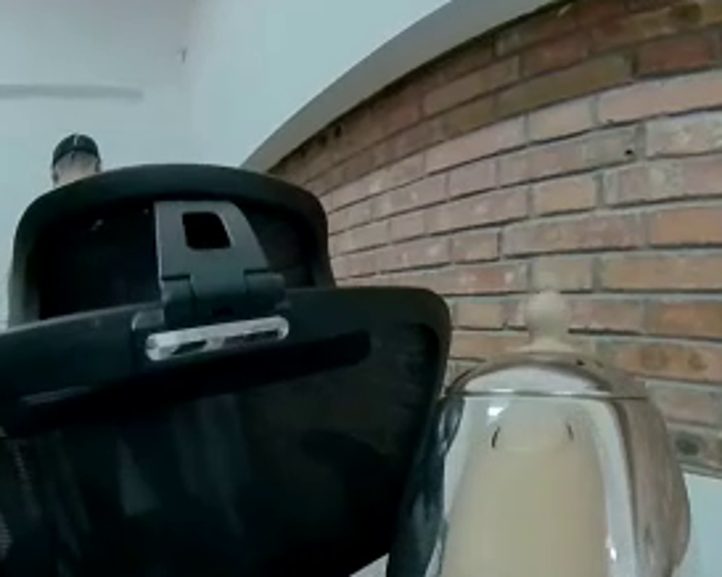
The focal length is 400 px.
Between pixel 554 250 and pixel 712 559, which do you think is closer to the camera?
pixel 712 559

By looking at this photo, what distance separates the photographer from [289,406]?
0.36 meters

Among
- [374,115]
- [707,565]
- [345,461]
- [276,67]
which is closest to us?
[707,565]

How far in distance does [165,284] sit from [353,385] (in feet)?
0.68

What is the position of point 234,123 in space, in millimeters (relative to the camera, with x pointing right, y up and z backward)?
(-424, 526, -1370)

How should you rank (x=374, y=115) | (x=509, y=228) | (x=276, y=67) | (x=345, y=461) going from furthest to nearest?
(x=276, y=67) > (x=374, y=115) > (x=509, y=228) > (x=345, y=461)

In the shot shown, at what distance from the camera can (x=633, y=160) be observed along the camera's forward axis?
0.45 m

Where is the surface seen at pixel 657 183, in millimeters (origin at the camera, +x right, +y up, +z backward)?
(359, 155, -422)

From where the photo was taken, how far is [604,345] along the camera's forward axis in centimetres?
48.1

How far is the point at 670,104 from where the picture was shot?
0.41 meters

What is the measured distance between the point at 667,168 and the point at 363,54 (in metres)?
0.56

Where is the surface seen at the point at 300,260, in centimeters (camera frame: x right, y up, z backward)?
(-6.3, 2.9, -44.7)

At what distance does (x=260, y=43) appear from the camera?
3.985 feet

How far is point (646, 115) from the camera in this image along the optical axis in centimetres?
43.4

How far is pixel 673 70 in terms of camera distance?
0.40 metres

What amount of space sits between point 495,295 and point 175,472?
52.6cm

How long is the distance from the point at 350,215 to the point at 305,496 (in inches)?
30.25

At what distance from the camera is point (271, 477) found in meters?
0.36

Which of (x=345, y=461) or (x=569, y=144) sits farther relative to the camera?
(x=569, y=144)

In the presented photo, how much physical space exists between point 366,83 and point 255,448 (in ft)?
2.39

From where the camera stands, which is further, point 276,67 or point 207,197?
point 276,67

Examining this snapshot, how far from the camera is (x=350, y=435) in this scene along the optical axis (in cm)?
40.5

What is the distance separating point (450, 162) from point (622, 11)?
384mm
